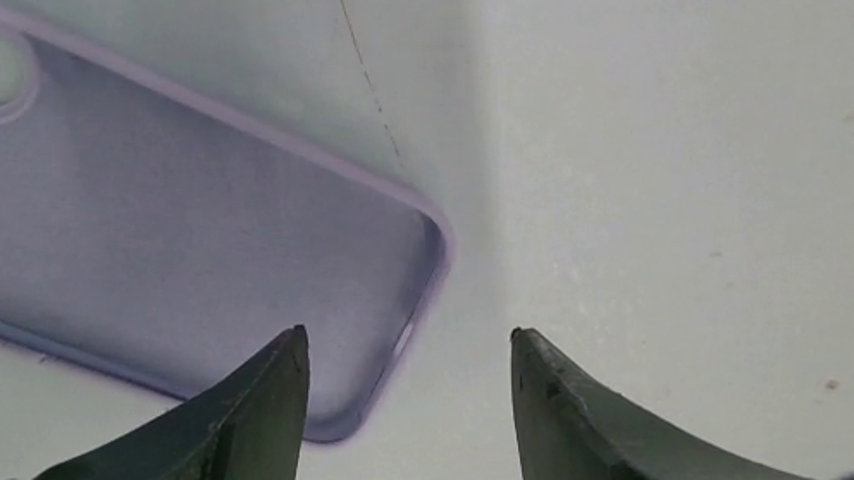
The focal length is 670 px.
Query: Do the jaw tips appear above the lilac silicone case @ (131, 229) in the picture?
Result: No.
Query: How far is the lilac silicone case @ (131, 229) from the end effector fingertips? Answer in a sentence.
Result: It measures 7.6 cm.
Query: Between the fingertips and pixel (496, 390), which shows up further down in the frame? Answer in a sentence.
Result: Pixel (496, 390) is further down in the frame.
